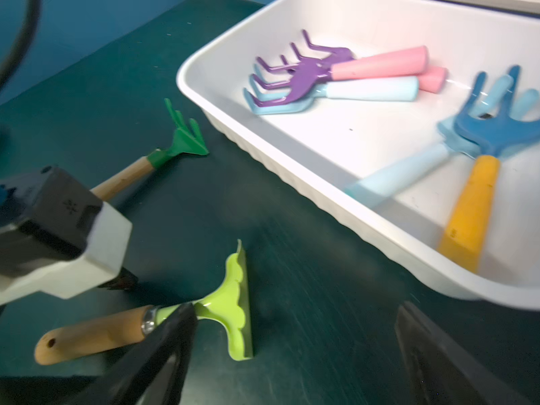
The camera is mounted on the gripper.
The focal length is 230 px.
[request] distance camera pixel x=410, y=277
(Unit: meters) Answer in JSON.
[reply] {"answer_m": 0.173}
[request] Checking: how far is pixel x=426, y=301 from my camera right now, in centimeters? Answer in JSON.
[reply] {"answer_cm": 16.3}
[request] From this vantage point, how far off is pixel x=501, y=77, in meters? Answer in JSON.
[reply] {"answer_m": 0.206}
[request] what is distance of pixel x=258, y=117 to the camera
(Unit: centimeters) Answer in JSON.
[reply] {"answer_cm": 30.0}
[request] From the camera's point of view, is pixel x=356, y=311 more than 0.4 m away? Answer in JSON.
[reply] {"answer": false}
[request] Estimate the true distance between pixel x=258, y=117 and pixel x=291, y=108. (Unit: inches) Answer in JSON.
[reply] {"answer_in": 1.8}
